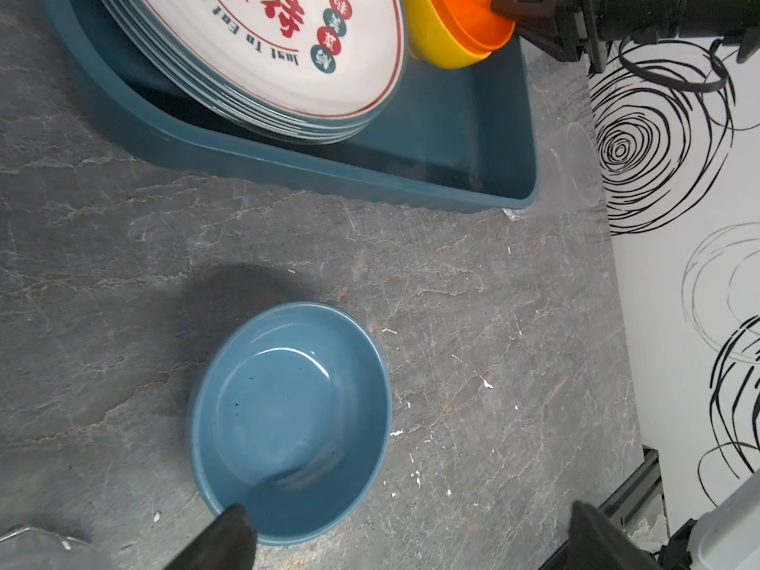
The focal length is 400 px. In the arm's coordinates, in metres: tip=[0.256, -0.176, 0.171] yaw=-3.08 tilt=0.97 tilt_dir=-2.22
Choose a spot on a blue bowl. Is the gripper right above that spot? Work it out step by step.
Blue bowl: pixel (290, 419)
Spot straight below the gripper: (209, 455)
Gap right in the picture: about 0.057 m
Gap up in the picture: about 0.011 m
Picture right, in the arm's axes = (cos(yaw), sin(yaw)) = (cos(-3.08), sin(-3.08)) = (-0.998, -0.062)
Picture up, in the arm's axes = (-sin(yaw), cos(yaw)) = (0.062, -0.998)
Move = gap right * picture right + gap up * picture up = 0.057 * (-0.998, -0.062) + 0.011 * (0.062, -0.998) = (-0.056, -0.015) m
Target = tip + move = (0.256, -0.176) + (-0.056, -0.015) = (0.200, -0.191) m
Length of the move = sqrt((-0.056)^2 + (-0.015)^2) = 0.058 m
Lined up (within 0.02 m)? 0.058 >= 0.02, so no
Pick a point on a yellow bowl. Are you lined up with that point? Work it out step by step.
Yellow bowl: pixel (425, 37)
Spot straight below the gripper: (209, 455)
Gap right in the picture: about 0.133 m
Gap up in the picture: about 0.291 m
Picture right, in the arm's axes = (cos(yaw), sin(yaw)) = (cos(-3.08), sin(-3.08)) = (-0.998, -0.062)
Picture up, in the arm's axes = (-sin(yaw), cos(yaw)) = (0.062, -0.998)
Move = gap right * picture right + gap up * picture up = 0.133 * (-0.998, -0.062) + 0.291 * (0.062, -0.998) = (-0.115, -0.299) m
Target = tip + move = (0.256, -0.176) + (-0.115, -0.299) = (0.141, -0.475) m
Length of the move = sqrt((-0.115)^2 + (-0.299)^2) = 0.320 m
Lined up (within 0.02 m)? 0.320 >= 0.02, so no
